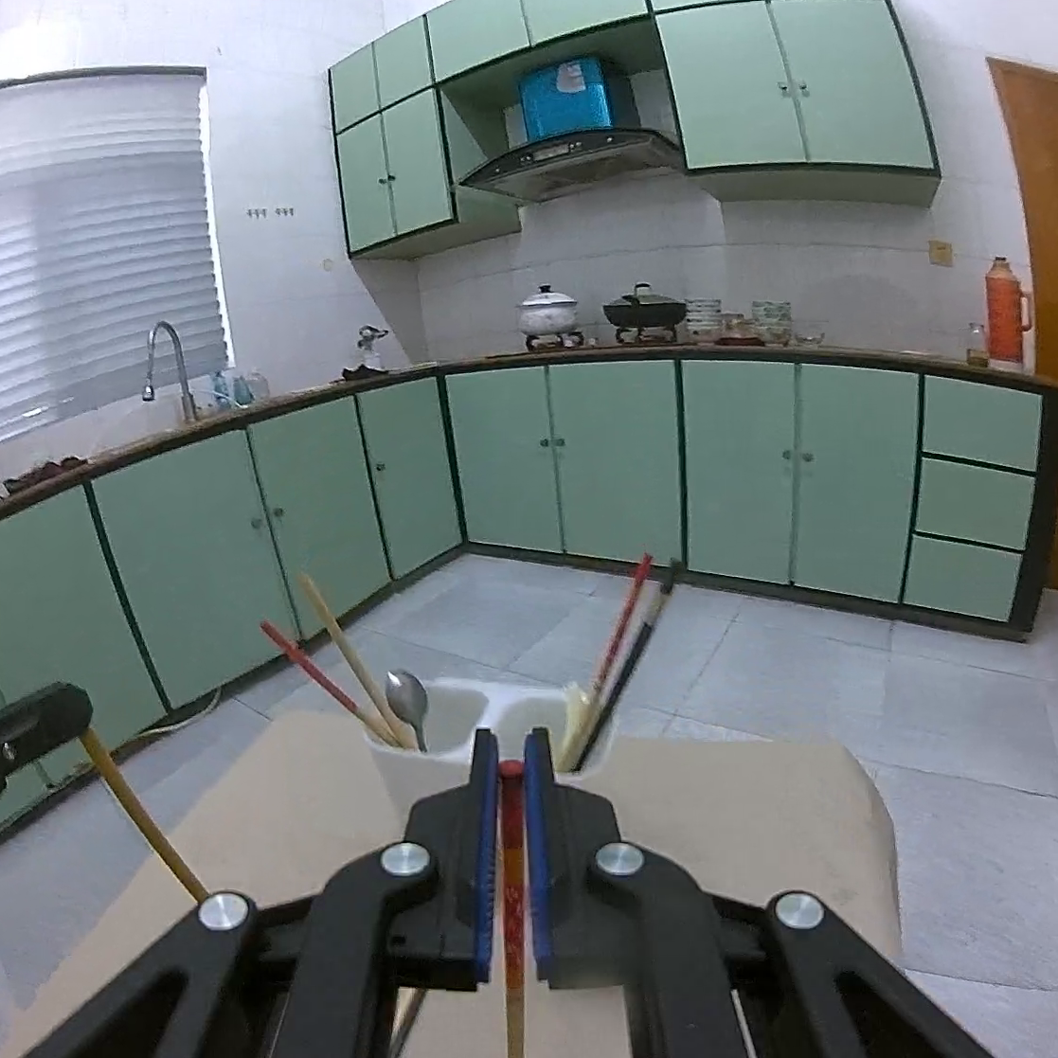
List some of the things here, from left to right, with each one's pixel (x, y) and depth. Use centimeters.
1. green cabinet: [189, 538]; 139.3 cm
2. green cabinet: [313, 471]; 168.8 cm
3. green cabinet: [403, 427]; 199.1 cm
4. metal spoon: [406, 696]; 39.0 cm
5. green cabinet: [500, 420]; 203.2 cm
6. white cooking pot: [547, 312]; 193.6 cm
7. black range hood: [553, 167]; 157.7 cm
8. green cabinet: [616, 433]; 179.9 cm
9. green cabinet: [740, 416]; 153.8 cm
10. green cabinet: [857, 437]; 135.1 cm

